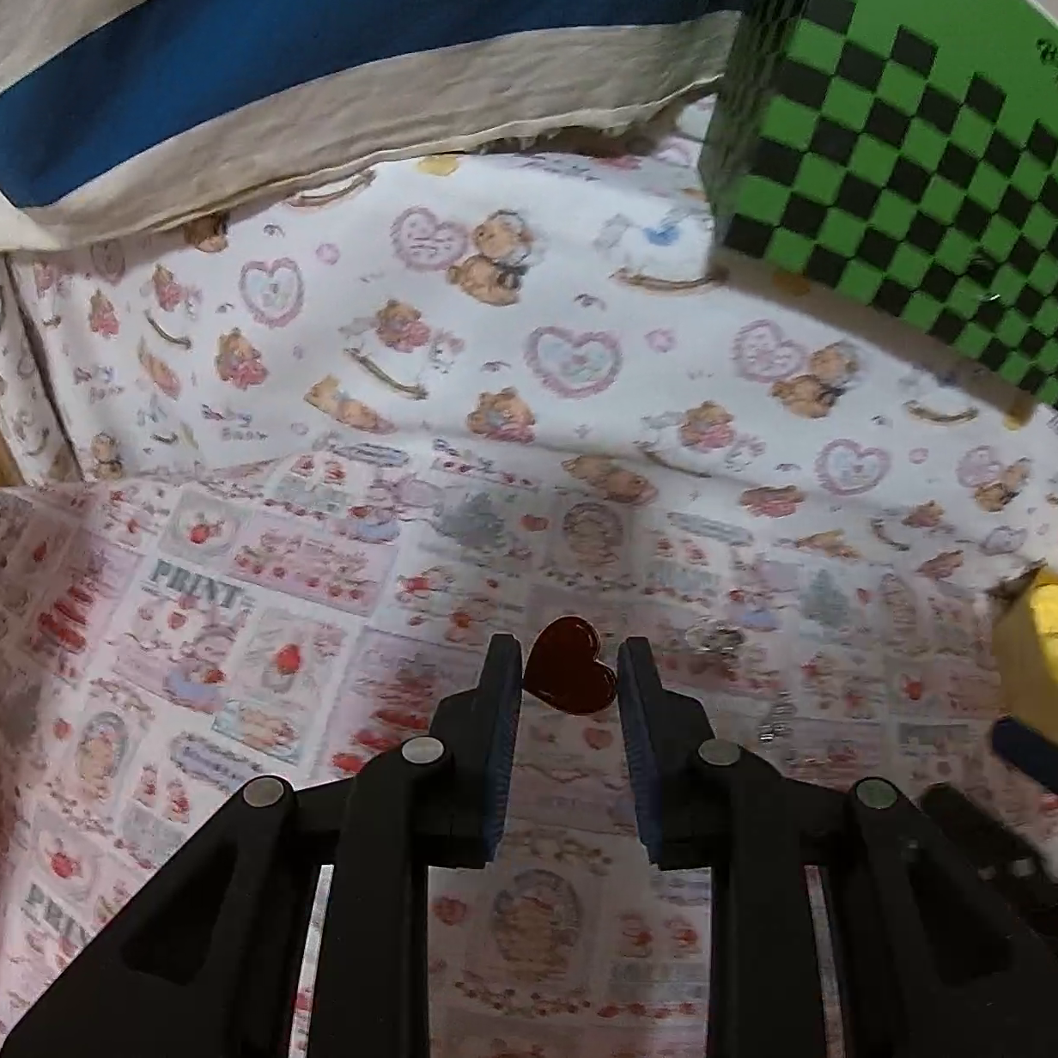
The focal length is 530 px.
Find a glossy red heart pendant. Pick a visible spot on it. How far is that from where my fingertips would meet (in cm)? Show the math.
Where the fingertips would meet: pixel (561, 652), depth: about 13.1 cm
Glossy red heart pendant: pixel (570, 665), depth: about 12.4 cm
Ahead = object depth - fingertip depth = 12.4 - 13.1 = -0.7 cm
Right of the fingertips: about 0.2 cm
Down from the fingertips: about 0.2 cm
Total distance = sqrt(ahead^2 + right^2 + down^2) = sqrt((-0.7)^2 + 0.2^2 + 0.2^2) = 0.8 cm
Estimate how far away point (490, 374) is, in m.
0.207
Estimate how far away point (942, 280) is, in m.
0.125
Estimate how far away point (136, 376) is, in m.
0.230
